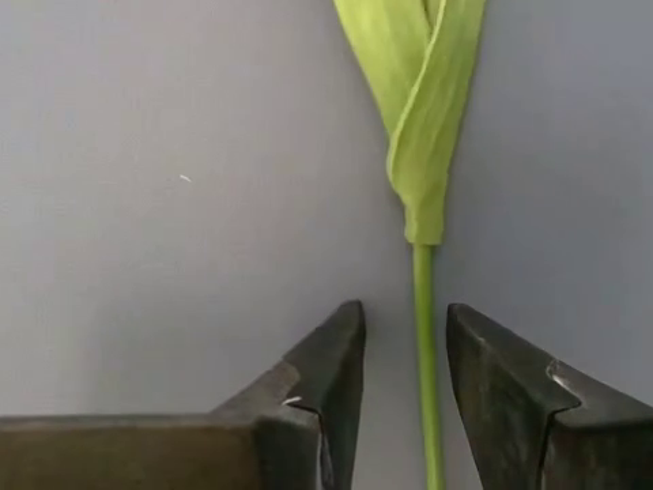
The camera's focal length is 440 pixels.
(1) What left-right and up-down translation of the end effector aligns it with the green stem located at x=423, y=311, leaving depth alone?
Solution: Lining up the fingers on the green stem located at x=423, y=311 means moving them 4 millimeters right and 5 millimeters up.
